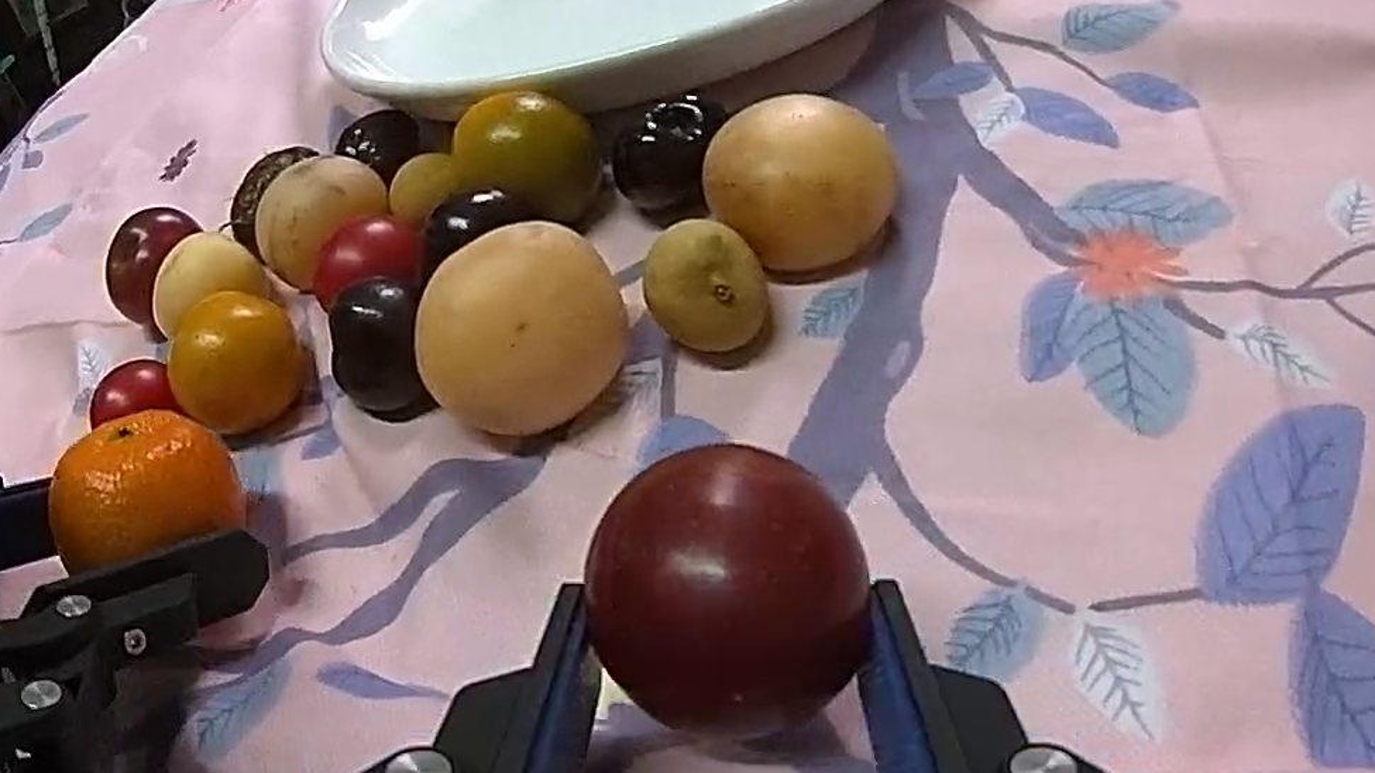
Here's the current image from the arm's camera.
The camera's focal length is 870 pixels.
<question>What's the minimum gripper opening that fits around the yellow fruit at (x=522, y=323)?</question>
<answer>4.5 cm</answer>
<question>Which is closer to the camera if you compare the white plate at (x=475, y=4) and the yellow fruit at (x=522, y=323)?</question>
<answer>the yellow fruit</answer>
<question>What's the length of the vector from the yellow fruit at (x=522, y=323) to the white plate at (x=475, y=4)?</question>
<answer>24.0 cm</answer>
